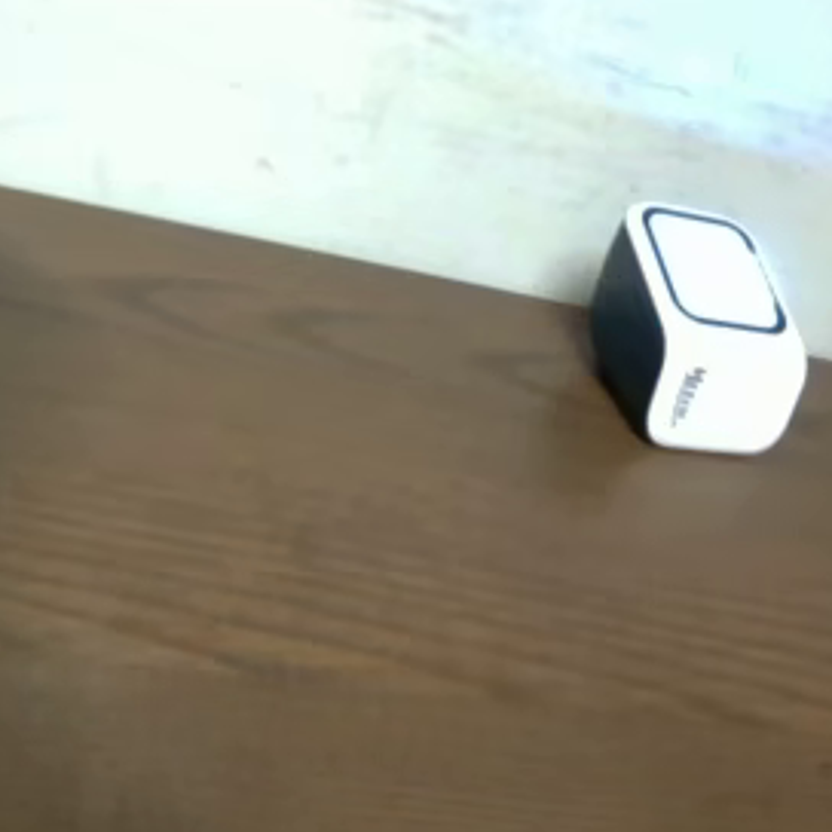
the small white scanner physical width (meters):
0.116
measured depth of the small white scanner (meters):
0.482
